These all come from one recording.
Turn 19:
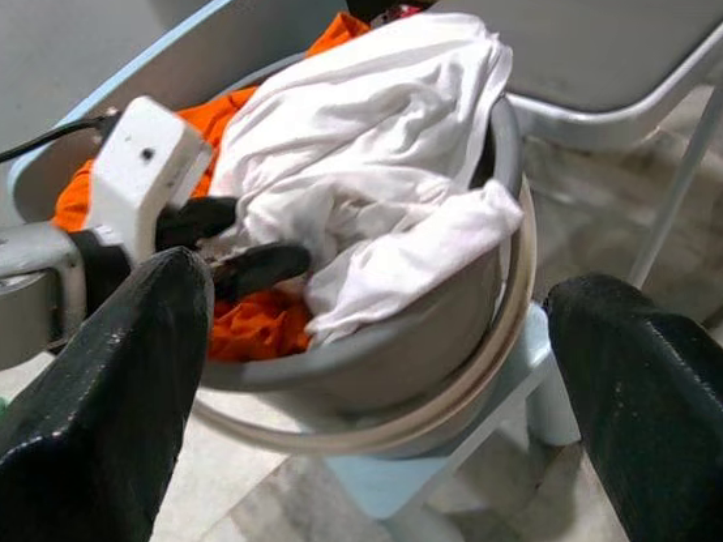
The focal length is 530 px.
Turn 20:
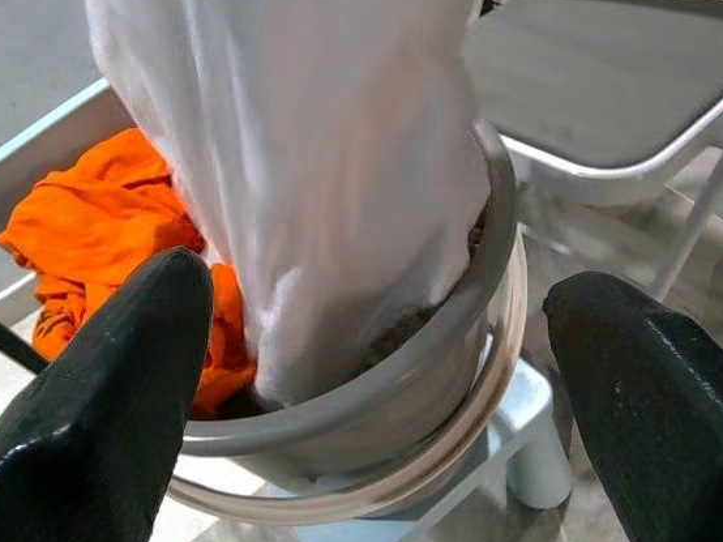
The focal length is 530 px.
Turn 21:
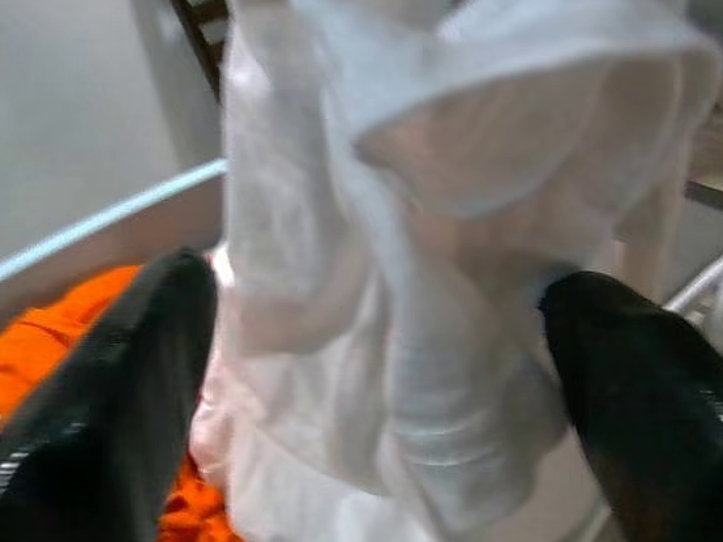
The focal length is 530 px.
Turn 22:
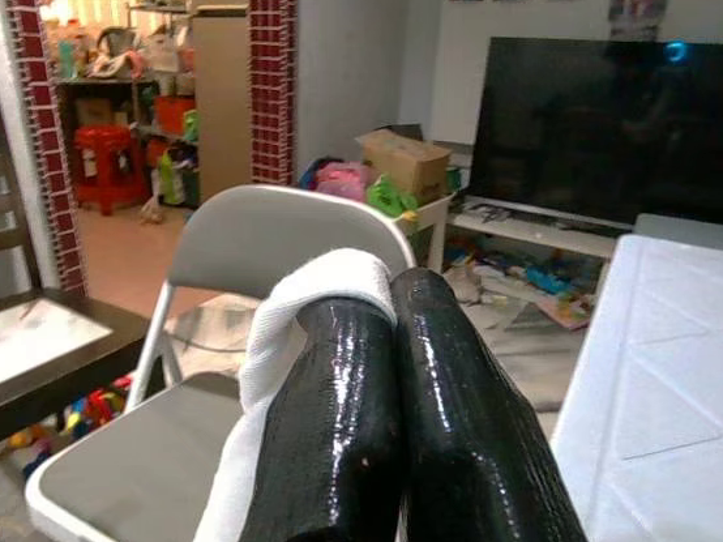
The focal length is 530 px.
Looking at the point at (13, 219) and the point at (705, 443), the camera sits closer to the point at (705, 443).
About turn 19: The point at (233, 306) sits 36 cm from the camera.
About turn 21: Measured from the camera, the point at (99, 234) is 43 cm away.
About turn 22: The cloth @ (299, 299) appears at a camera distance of 8 cm.
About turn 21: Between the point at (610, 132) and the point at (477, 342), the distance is 4 cm.
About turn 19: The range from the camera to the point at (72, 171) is 46 cm.
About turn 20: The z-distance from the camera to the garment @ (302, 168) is 22 cm.
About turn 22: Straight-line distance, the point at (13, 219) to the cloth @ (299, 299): 129 cm.
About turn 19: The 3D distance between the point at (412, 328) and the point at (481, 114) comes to 17 cm.
